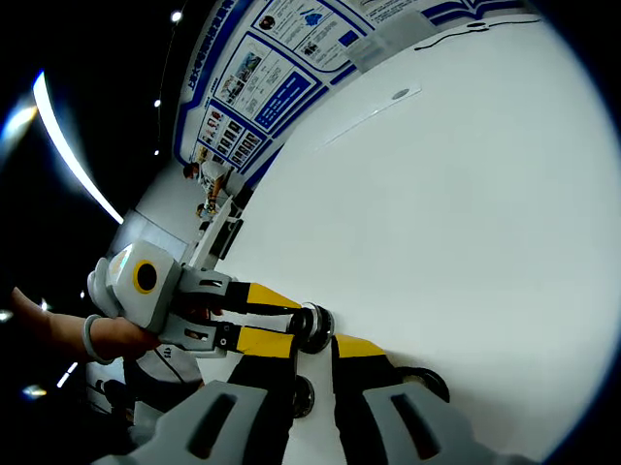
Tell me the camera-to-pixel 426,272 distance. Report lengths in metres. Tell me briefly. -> 0.12 m from the camera.
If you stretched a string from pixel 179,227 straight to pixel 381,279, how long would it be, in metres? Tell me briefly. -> About 4.73 m.
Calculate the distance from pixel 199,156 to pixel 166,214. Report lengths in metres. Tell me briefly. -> Close to 1.49 m.
